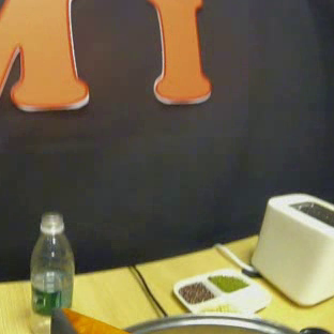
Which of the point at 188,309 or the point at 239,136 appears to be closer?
the point at 188,309

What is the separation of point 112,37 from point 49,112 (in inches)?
7.99

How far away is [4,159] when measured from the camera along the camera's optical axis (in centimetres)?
53.5

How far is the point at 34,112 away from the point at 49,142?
0.208 feet

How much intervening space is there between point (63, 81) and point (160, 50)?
208 mm

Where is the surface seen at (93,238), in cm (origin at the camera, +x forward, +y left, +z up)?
(67.0, 14.0, -16.1)

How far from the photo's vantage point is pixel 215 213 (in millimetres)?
818

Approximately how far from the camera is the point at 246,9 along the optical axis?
73.5 cm

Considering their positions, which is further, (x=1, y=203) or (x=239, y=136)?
(x=239, y=136)

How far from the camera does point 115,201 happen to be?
0.665 meters

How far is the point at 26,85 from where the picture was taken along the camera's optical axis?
21.12 inches

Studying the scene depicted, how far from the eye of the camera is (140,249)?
0.739 meters

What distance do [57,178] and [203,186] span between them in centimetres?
33.2

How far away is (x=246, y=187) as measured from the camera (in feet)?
2.782

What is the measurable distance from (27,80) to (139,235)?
423 mm

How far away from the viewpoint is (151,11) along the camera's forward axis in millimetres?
623

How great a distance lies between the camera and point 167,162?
70.2cm

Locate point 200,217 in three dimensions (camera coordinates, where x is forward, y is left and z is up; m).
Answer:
(0.796, -0.085, -0.127)

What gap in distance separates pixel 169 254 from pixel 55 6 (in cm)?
63.2

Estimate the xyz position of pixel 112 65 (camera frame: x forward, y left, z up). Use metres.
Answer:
(0.602, 0.088, 0.206)
